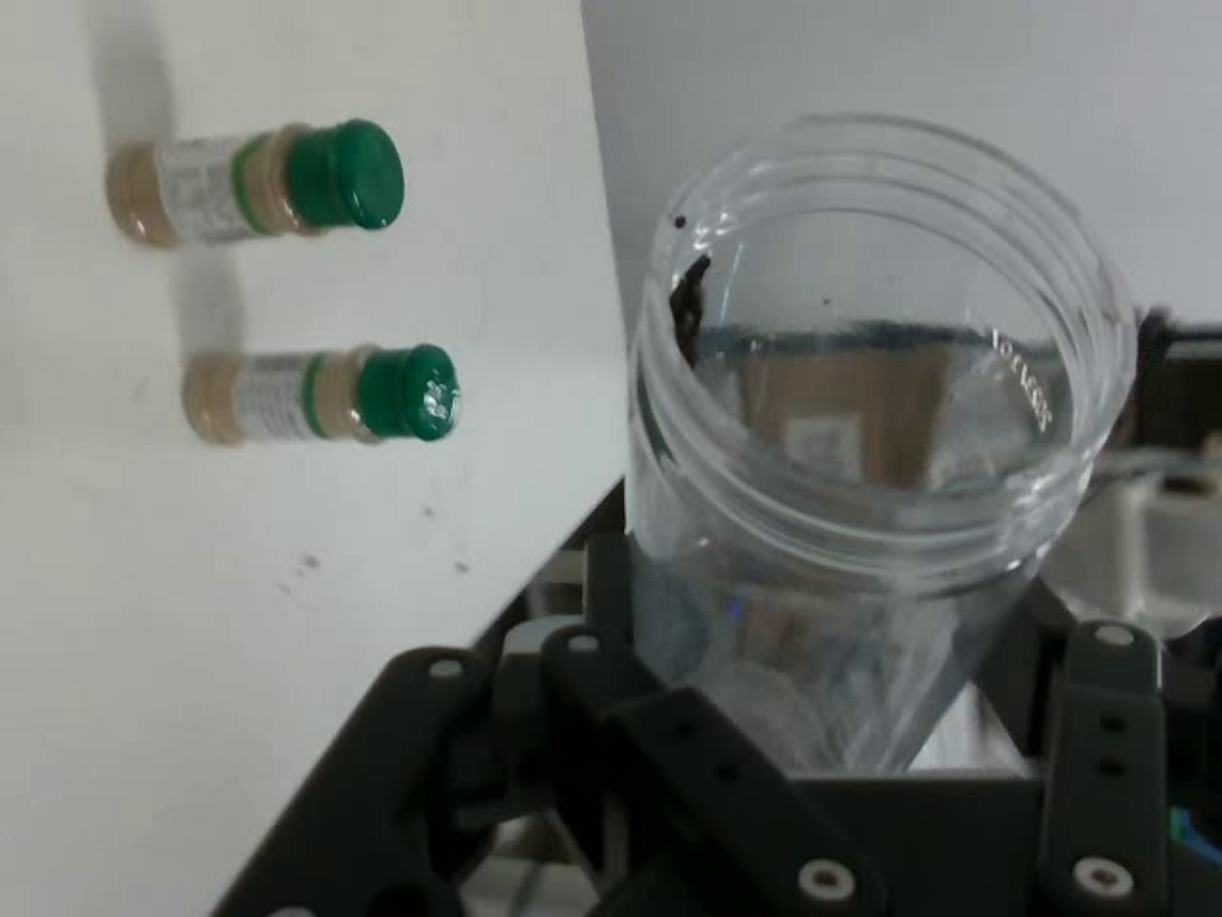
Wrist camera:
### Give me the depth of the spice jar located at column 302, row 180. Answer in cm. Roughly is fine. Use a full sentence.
The camera is separated from the spice jar located at column 302, row 180 by 38cm.

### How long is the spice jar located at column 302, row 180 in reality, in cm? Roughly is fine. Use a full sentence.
Tip to tip, the spice jar located at column 302, row 180 measures about 11cm.

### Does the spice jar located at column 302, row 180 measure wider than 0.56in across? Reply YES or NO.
YES

